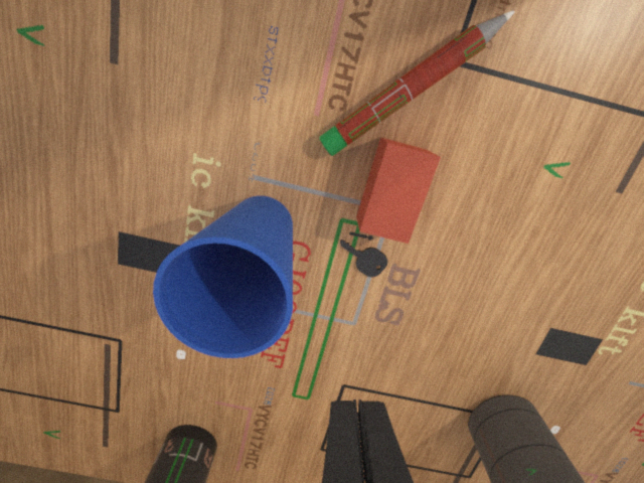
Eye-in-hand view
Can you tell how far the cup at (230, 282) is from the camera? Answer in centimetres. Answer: Approximately 24.5 centimetres.
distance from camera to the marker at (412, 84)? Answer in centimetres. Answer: Somewhere near 23.1 centimetres.
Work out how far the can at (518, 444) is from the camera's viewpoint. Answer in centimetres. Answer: About 29.6 centimetres.
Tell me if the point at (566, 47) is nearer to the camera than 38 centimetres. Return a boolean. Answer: True
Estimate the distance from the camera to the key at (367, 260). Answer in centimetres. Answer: Roughly 29.2 centimetres from the viewpoint.
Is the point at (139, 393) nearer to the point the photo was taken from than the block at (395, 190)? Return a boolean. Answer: False
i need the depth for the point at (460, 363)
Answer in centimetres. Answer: About 33.3 centimetres.
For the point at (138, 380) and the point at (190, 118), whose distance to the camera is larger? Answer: The point at (138, 380) is the farther one.
